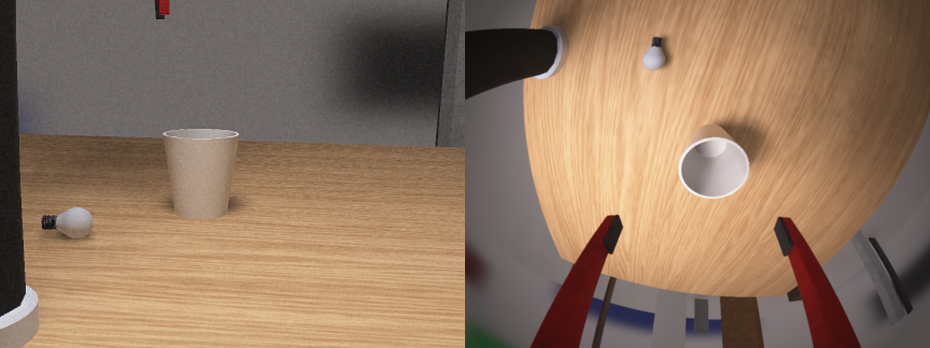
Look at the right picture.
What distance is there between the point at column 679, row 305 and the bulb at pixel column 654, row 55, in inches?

approx 69.6 in

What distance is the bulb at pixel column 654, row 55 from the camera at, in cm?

The bulb at pixel column 654, row 55 sits about 19.1 cm away.

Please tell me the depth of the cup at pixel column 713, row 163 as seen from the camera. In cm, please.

Looks like 28.0 cm.

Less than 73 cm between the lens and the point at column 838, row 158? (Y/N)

Y.

